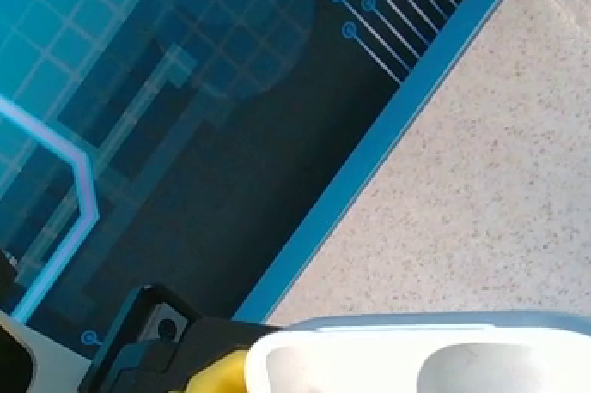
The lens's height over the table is 43 cm.
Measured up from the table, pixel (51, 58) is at 33 cm.
